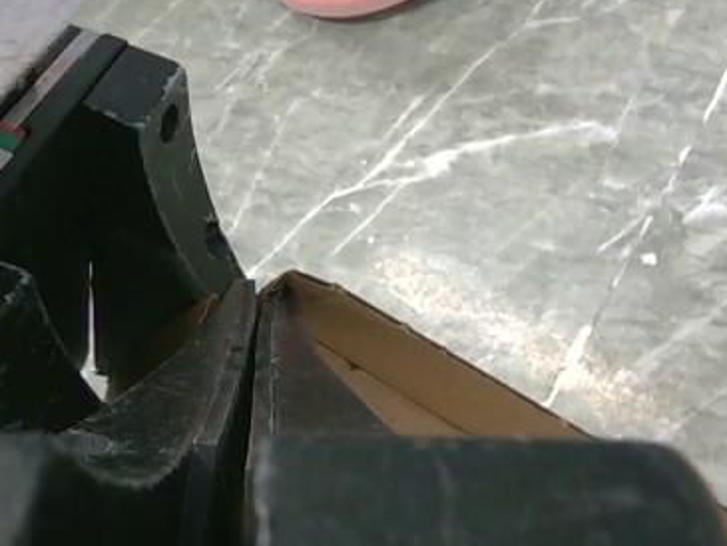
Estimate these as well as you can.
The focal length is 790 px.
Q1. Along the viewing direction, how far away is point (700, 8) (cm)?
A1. about 41.3 cm

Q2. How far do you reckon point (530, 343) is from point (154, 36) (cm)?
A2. about 36.5 cm

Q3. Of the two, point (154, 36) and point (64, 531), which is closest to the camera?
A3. point (64, 531)

